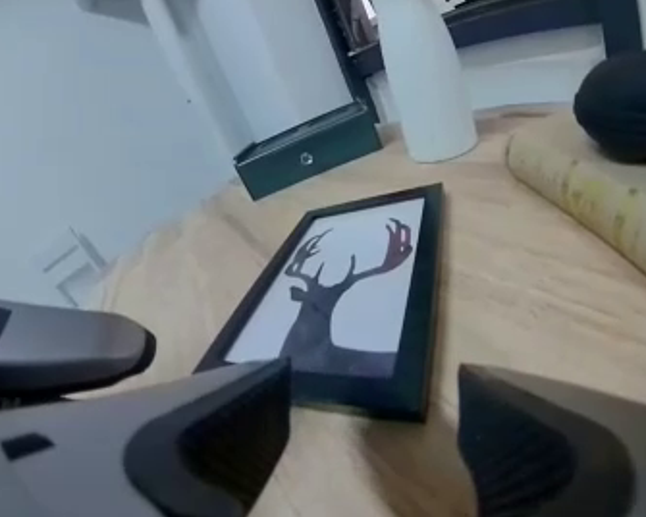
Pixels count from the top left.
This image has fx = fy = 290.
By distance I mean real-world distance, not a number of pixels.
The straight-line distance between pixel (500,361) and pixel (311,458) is 98 mm.
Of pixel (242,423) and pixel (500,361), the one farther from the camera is pixel (500,361).
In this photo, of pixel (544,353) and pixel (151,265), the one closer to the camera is pixel (544,353).
